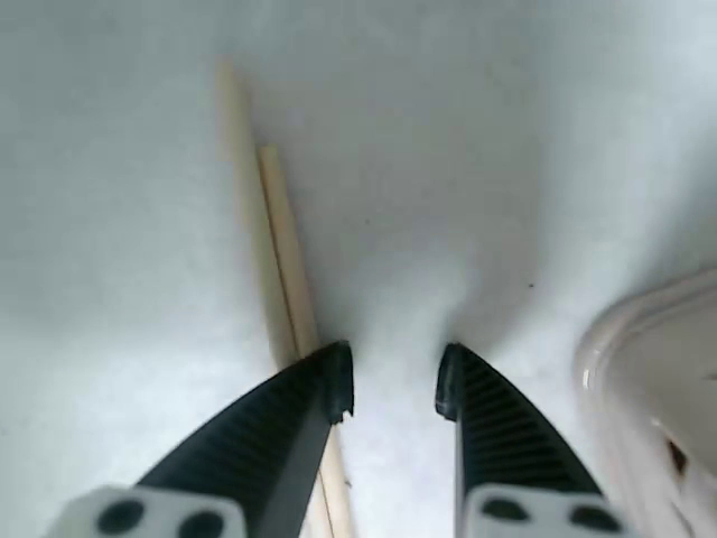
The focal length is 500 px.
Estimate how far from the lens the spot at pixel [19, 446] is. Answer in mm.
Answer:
127
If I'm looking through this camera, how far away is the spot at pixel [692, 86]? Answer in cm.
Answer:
10
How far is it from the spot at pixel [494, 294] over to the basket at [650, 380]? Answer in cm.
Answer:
4
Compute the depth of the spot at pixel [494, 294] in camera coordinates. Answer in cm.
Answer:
12
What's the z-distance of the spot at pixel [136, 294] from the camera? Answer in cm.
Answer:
11
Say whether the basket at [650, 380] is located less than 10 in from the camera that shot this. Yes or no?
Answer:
Yes.
